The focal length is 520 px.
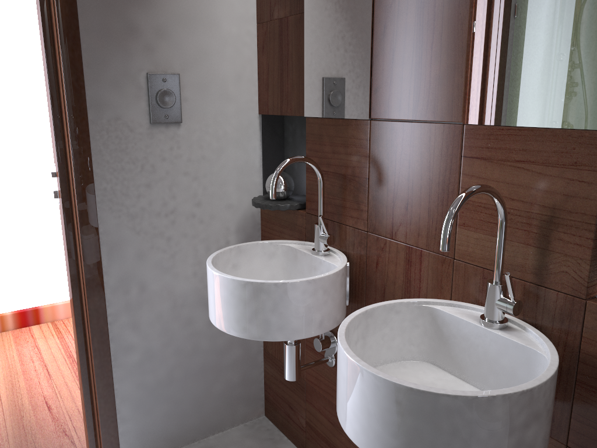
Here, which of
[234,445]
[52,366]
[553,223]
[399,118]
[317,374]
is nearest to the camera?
[553,223]

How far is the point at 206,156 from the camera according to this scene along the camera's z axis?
6.07 ft

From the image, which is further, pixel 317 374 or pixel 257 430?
pixel 257 430

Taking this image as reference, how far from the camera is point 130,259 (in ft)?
5.80

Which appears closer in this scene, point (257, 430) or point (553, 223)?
point (553, 223)

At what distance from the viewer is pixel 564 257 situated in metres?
1.01

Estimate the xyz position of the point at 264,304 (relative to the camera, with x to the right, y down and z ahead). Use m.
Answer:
(-0.09, 0.21, 1.35)

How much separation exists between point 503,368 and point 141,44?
4.59 ft

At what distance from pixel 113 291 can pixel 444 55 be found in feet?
4.20

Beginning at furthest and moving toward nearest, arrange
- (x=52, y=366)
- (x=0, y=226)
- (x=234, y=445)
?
1. (x=0, y=226)
2. (x=52, y=366)
3. (x=234, y=445)

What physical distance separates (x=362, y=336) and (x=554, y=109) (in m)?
0.61

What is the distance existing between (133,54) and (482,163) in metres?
1.13

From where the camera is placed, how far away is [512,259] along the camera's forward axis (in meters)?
1.10

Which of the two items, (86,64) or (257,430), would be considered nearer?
(86,64)

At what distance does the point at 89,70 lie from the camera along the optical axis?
1583 millimetres

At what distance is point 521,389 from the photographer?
839 mm

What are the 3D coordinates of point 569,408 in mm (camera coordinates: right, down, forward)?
(546, 371, 1039)

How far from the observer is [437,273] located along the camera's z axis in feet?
4.23

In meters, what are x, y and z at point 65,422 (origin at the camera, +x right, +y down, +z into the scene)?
(-0.98, 0.84, 2.18)

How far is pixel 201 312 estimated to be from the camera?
6.43 ft

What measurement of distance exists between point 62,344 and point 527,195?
2.65 metres

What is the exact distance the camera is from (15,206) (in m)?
2.96

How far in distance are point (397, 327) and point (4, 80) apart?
2.63 metres
